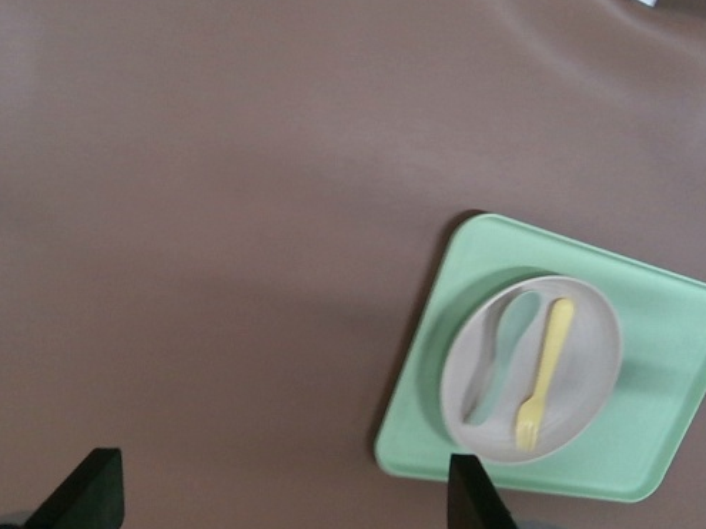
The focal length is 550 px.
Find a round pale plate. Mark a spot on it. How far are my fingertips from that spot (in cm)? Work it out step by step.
Where the fingertips would meet: at (286, 484), depth: about 16.4 cm
Round pale plate: at (584, 379), depth: about 56.2 cm
Ahead = object depth - fingertip depth = 56.2 - 16.4 = 39.8 cm
Right of the fingertips: about 27.9 cm
Down from the fingertips: about 4.4 cm
Straight-line distance = sqrt(ahead^2 + right^2 + down^2) = sqrt(39.8^2 + 27.9^2 + 4.4^2) = 48.8 cm
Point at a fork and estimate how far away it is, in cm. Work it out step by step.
Position in the image: (531, 412)
Opposite edges: (521, 450), (564, 299)
Size in the image = sqrt((564 - 521)^2 + (450 - 299)^2) = 157 px
Real size: about 16.1 cm
Distance from the camera = focal length * real size / size in the image = 550 * 16.1 / 157 = 56.4 cm
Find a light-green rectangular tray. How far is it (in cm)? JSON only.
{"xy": [679, 320], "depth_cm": 58.9}
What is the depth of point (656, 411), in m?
0.616
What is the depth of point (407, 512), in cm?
55.8
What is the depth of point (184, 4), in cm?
38.4
